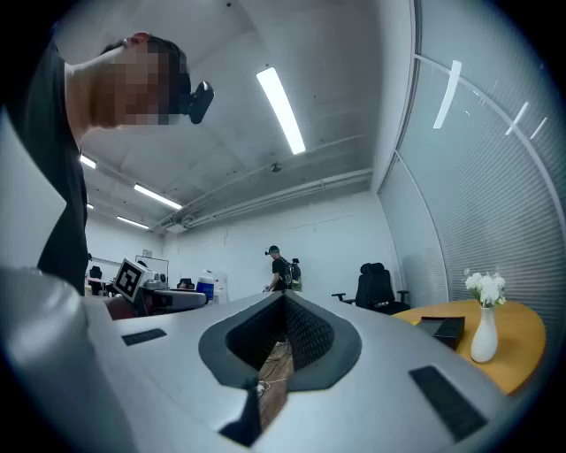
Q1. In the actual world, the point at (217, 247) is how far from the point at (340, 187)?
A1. About 3.62m

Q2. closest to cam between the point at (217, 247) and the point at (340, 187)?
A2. The point at (340, 187)

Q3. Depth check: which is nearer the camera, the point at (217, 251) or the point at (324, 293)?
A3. The point at (324, 293)

